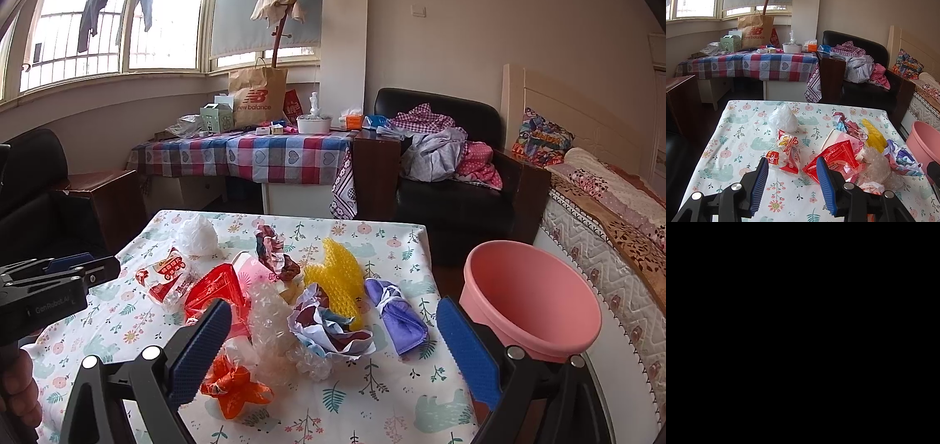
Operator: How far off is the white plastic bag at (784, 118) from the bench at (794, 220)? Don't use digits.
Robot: one hundred ninety-eight millimetres
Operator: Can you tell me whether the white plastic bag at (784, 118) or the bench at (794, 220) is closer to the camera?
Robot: the bench
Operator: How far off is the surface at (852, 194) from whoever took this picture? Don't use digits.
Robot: sixty-five millimetres
